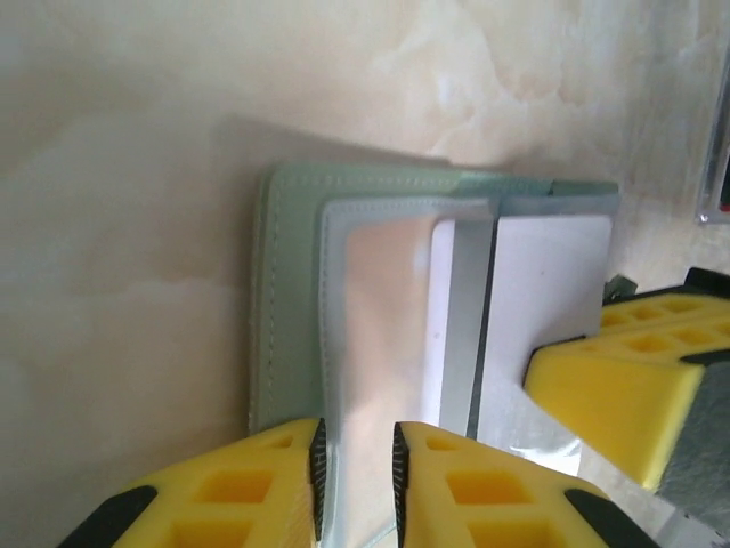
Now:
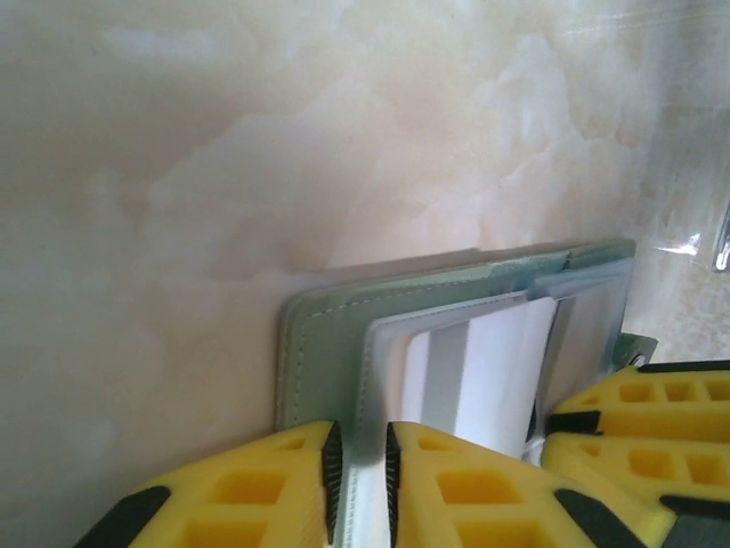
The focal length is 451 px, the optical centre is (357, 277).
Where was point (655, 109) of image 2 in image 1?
[604, 61]
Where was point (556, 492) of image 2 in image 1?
on the gripper
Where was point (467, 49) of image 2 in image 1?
[354, 20]
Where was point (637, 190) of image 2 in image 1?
[592, 149]
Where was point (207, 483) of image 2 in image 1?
on the gripper
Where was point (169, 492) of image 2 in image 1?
on the gripper
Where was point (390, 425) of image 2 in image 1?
on the gripper
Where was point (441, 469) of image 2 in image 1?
on the gripper
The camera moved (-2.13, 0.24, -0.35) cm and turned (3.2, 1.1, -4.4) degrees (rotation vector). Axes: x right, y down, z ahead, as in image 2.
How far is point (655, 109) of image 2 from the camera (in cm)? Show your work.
In image 1: (604, 61)
Lens distortion: small
With the camera's turn undone = (604, 61) rotated by (-3.2, -1.1, 4.4) degrees = (602, 112)
Shift in x = 602 - 655 = -53 px
Pixels from centre = 602 - 357 = 245 px
Depth = (focal length × move right - pixels from centre × move ahead) / shift = (451 × (-2.13) - 245 × (-0.35)) / (-53) = (-960.63 - (-85.75)) / (-53) = -874.88 / (-53) = 16.5 cm
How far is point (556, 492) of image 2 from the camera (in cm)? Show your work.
In image 1: it moves with the camera, so can't triangulate
Depth by eye ≈ 6.2 cm
